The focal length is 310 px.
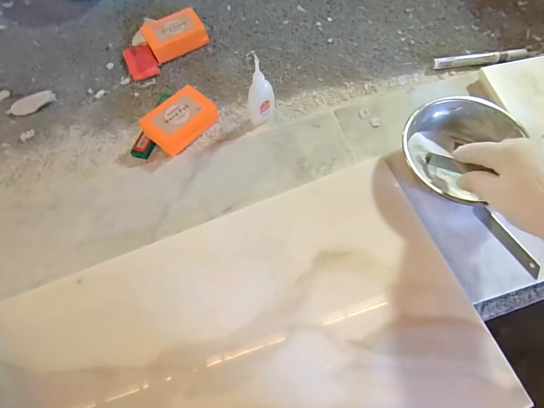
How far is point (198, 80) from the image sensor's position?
1.650 ft

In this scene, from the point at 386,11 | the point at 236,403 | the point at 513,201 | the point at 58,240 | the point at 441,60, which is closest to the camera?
the point at 513,201

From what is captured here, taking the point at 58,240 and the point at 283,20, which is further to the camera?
the point at 283,20

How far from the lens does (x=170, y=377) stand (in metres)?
0.329

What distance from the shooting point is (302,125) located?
0.449 meters

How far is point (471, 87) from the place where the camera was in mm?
457

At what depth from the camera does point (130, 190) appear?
16.72 inches

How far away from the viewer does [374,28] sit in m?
0.529

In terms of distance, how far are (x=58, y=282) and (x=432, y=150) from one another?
0.480 metres

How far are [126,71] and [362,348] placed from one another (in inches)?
20.84

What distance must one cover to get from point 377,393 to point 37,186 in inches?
19.36

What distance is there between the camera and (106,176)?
43.6 cm

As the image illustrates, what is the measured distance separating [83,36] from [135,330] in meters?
0.497

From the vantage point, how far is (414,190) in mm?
394

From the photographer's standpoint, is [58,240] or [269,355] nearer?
[269,355]

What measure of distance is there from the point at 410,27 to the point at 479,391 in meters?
0.535

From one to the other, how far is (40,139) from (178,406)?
415mm

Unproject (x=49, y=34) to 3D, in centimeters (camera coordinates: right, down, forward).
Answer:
(-38.0, -29.0, 55.3)

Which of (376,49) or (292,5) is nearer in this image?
(376,49)

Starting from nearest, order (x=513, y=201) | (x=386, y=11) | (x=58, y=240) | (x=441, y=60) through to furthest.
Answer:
(x=513, y=201) → (x=58, y=240) → (x=441, y=60) → (x=386, y=11)

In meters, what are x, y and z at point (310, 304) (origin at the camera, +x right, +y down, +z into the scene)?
(0.043, 0.110, 0.344)

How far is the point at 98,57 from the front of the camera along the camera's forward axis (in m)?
0.532

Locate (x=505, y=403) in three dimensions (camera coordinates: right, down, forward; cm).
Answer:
(22.8, 19.4, 29.6)
